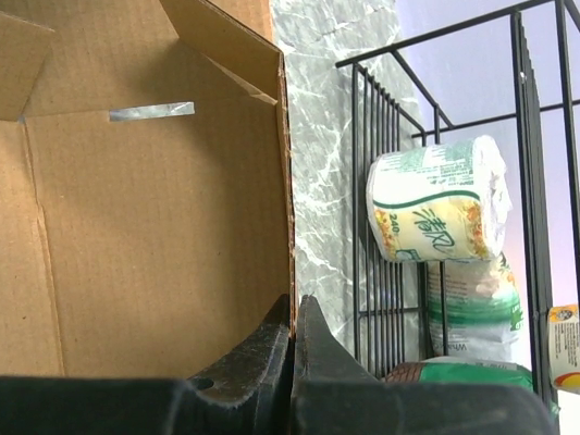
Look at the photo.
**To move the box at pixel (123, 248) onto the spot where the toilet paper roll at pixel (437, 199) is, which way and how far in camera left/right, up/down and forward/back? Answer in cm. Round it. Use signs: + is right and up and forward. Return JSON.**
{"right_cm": 17, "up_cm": 4, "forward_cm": 16}

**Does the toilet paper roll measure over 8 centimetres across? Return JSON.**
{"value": true}

